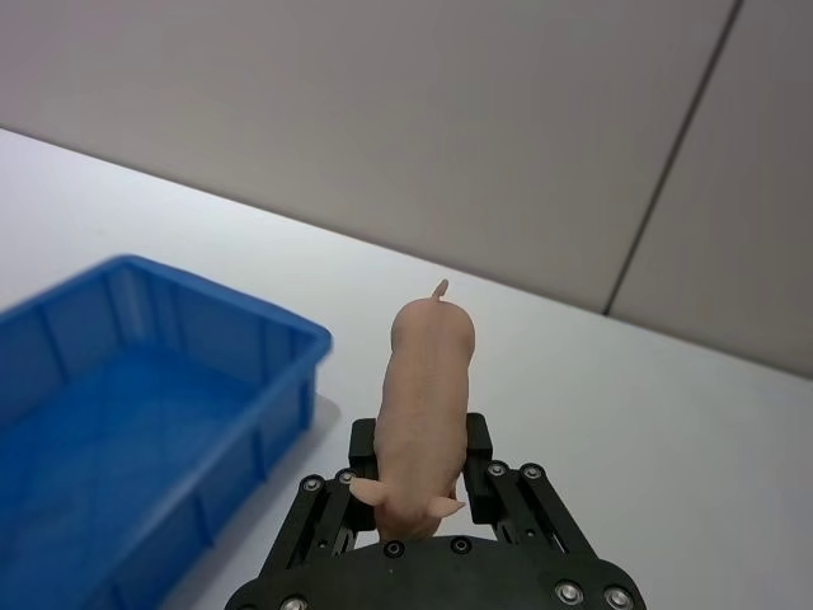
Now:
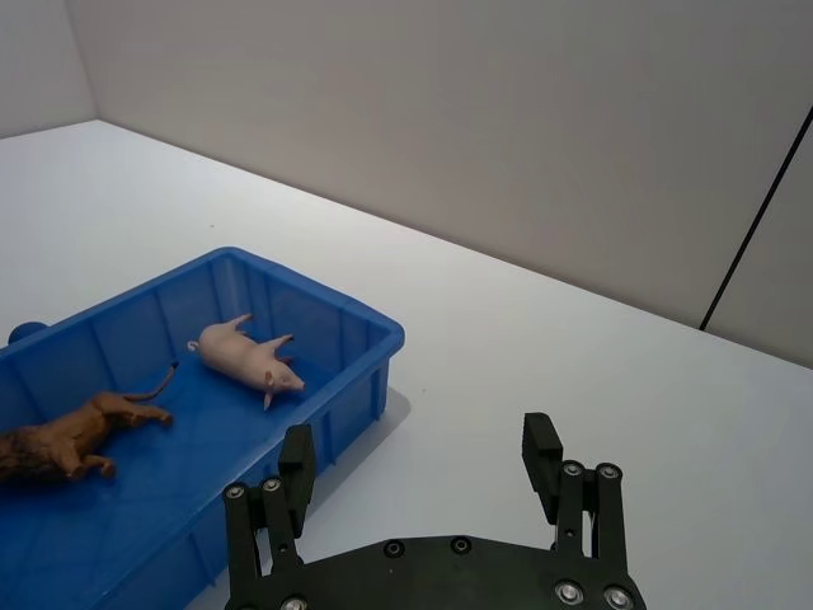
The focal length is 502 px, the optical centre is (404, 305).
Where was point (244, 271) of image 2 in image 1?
[146, 281]
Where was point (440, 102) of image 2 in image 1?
[346, 99]
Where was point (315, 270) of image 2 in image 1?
[223, 276]
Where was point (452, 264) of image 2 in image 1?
[367, 264]
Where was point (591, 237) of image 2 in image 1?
[500, 232]
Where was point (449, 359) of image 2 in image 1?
[373, 360]
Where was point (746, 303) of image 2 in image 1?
[639, 288]
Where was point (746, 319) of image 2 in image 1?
[640, 303]
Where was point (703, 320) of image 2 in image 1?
[606, 306]
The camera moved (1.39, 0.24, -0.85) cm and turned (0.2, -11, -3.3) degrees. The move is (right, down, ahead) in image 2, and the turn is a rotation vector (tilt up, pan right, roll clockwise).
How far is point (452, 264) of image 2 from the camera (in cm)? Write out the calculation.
Same point in image 1: (367, 264)
Lens distortion: small
Corrected for the turn = (367, 264) rotated by (-0.2, 11, 3.3) degrees = (466, 266)
Shift in x = 466 - 452 = 14 px
Pixels from centre = 466 - 404 = 62 px
Depth = (focal length · move right - pixels from centre · move ahead) / shift = (502 · 1.39 - 62 · (-0.85)) / 14 = (697.78 - (-52.7)) / 14 = 750.48 / 14 = 53.6 cm
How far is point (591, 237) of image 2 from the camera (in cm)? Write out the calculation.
Same point in image 1: (500, 232)
Lens distortion: small
Corrected for the turn = (500, 232) rotated by (-0.2, 11, 3.3) degrees = (609, 238)
Shift in x = 609 - 591 = 18 px
Pixels from centre = 609 - 404 = 205 px
Depth = (focal length · move right - pixels from centre · move ahead) / shift = (502 · 1.39 - 205 · (-0.85)) / 18 = (697.78 - (-174.25)) / 18 = 872.03 / 18 = 48.4 cm
